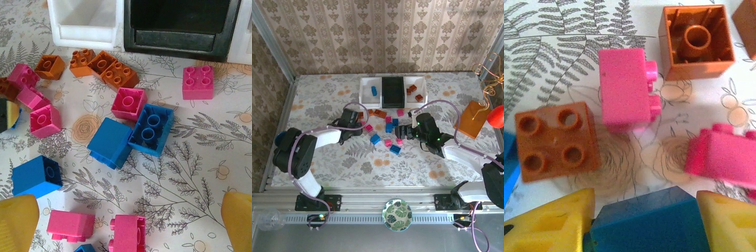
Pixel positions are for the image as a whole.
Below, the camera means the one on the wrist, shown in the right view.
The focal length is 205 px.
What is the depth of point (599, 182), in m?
0.106
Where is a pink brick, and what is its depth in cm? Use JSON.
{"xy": [625, 89], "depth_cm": 8.3}
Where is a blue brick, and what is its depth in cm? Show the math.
Position in the image: (644, 218)
Edges: (595, 219), (701, 219)
Apparent span = 701 - 595 = 106 px
Physical span: about 3.9 cm
Depth = focal length * physical span / apparent span = 205 * 3.9 / 106 = 7.5 cm
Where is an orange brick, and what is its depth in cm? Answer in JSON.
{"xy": [697, 39], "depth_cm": 10.6}
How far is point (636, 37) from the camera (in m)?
0.121
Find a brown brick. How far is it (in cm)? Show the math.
Position in the image: (557, 139)
Edges: (550, 107), (562, 176)
Apparent span = sqrt((562 - 550)^2 + (176 - 107)^2) = 70 px
Physical span: about 3.0 cm
Depth = focal length * physical span / apparent span = 205 * 3.0 / 70 = 8.8 cm
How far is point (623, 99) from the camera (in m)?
0.082
